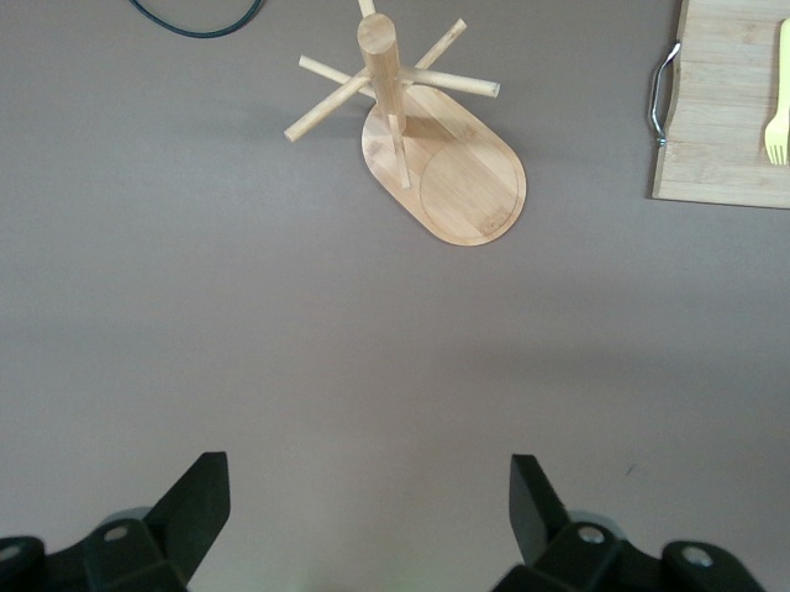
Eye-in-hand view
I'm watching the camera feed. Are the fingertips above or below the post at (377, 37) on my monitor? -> Below.
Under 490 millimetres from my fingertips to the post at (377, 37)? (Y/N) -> Y.
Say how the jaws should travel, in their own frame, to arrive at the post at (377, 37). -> Left 3 millimetres / up 213 millimetres / forward 149 millimetres.
